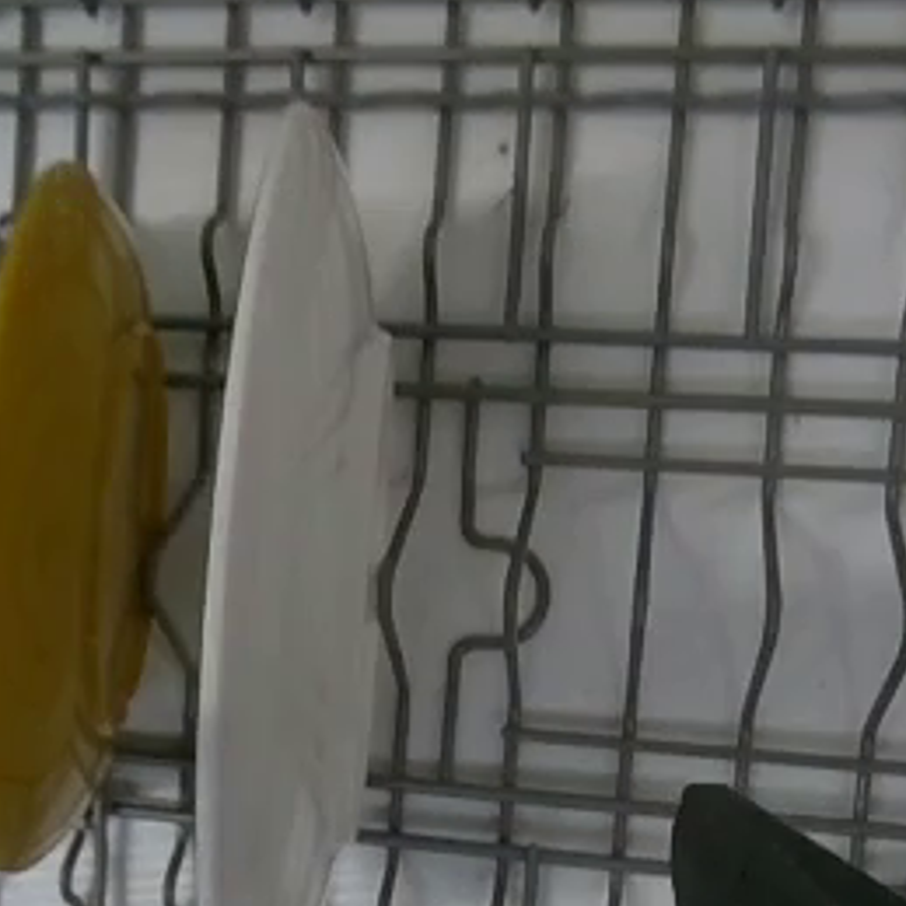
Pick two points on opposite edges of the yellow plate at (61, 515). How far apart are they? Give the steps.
Actual size: about 13.0 cm
Edges: (35, 857), (84, 170)
Size in the image = sqrt((84 - 35)^2 + (857 - 170)^2) = 689 px
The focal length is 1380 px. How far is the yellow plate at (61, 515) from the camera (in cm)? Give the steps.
Depth = focal length * actual size / size in the image = 1380 * 13.0 / 689 = 26.0 cm
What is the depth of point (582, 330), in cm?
33.8
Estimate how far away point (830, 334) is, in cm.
32.9
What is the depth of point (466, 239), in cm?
34.3
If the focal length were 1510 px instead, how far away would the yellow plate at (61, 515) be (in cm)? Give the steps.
Depth = focal length * actual size / size in the image = 1510 * 13.0 / 689 = 28.5 cm
